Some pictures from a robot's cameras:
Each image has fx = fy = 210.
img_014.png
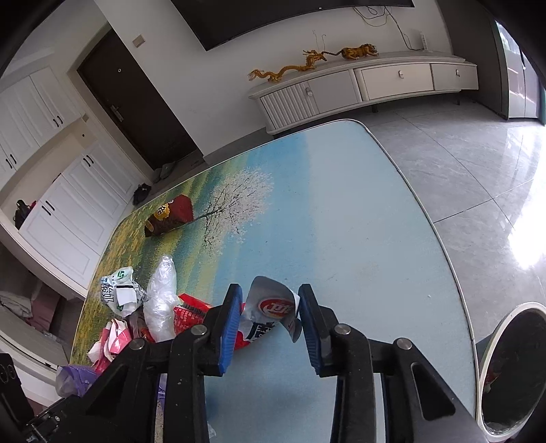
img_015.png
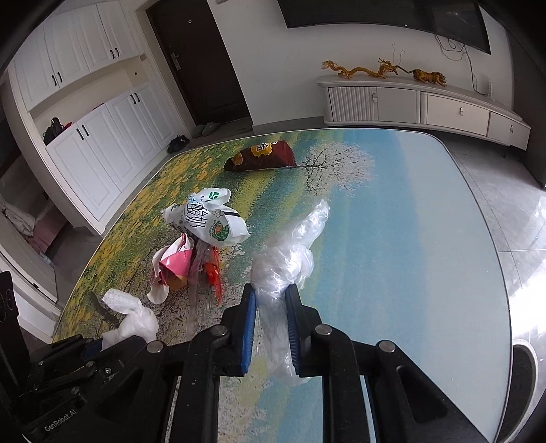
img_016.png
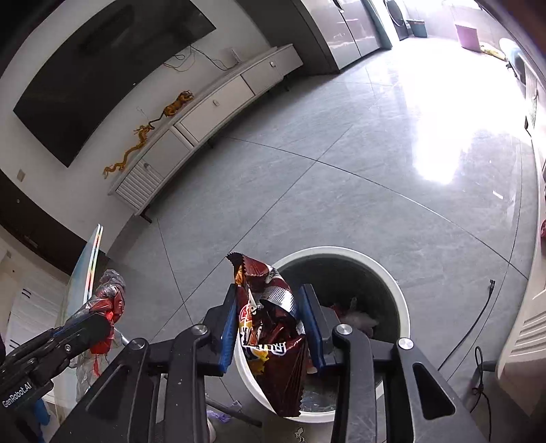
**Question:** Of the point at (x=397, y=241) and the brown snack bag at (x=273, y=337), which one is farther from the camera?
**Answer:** point at (x=397, y=241)

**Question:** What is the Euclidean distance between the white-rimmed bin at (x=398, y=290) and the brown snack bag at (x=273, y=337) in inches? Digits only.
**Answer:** 7.9

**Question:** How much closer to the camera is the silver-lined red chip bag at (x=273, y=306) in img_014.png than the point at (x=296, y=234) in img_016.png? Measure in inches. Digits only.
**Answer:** 22.8

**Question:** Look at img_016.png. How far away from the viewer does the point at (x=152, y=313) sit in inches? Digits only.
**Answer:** 34.0

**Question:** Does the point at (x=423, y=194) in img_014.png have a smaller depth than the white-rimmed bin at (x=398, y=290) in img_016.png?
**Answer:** nope

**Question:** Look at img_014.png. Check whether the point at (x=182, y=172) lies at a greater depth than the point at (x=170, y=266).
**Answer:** yep

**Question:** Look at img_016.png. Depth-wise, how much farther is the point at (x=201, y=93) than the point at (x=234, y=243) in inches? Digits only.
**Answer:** 13.4

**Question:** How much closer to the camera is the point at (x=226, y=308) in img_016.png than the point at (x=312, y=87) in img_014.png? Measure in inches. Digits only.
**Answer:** 33.8

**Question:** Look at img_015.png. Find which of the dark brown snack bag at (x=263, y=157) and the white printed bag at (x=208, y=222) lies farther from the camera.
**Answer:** dark brown snack bag

